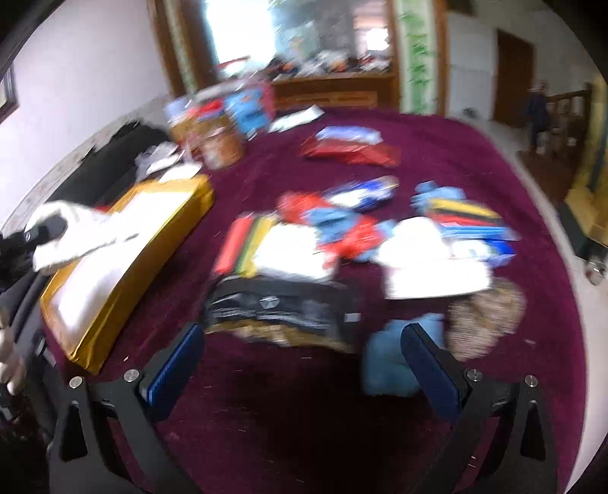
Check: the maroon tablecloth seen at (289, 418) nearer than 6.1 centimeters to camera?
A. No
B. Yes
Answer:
A.
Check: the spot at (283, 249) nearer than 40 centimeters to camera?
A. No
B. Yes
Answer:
B.
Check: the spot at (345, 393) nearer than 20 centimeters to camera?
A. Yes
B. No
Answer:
A.
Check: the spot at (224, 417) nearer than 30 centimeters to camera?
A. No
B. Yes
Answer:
B.
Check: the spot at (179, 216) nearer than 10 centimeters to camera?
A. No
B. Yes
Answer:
A.
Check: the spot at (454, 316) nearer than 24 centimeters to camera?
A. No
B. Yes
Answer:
B.
